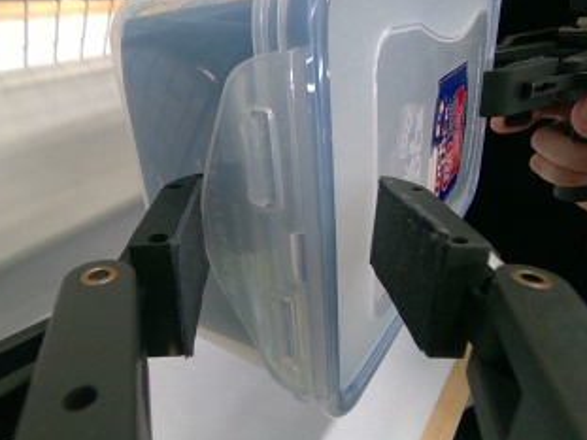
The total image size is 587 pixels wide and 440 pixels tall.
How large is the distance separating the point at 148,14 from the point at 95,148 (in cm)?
21.6

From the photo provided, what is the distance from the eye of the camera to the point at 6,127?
11.01 inches

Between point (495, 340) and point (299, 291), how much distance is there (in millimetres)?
57

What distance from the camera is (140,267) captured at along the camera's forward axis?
0.254ft

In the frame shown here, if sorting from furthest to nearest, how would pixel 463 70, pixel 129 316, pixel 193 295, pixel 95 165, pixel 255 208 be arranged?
1. pixel 95 165
2. pixel 463 70
3. pixel 255 208
4. pixel 193 295
5. pixel 129 316

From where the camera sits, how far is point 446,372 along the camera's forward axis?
1.213 feet

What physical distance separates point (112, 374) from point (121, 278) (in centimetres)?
2.3

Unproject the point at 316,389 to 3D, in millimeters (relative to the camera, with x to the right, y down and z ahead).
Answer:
(7, 56, 136)

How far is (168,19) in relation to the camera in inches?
4.49

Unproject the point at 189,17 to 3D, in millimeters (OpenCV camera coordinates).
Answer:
(-28, -55, 109)

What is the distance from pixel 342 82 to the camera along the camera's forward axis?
0.374ft

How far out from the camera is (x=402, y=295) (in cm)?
9.9

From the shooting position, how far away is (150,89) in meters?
0.13

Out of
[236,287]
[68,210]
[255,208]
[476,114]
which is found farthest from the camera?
[68,210]

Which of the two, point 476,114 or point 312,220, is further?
point 476,114

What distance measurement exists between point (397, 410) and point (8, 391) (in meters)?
0.31

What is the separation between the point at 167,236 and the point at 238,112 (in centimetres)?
4.0

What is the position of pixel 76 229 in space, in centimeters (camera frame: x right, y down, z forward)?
(-14.4, 0.6, 26.1)

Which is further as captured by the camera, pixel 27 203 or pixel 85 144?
pixel 85 144

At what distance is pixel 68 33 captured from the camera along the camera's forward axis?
380mm

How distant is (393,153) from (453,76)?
2.71 inches

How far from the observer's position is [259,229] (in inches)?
4.60

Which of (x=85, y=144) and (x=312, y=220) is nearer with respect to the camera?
(x=312, y=220)
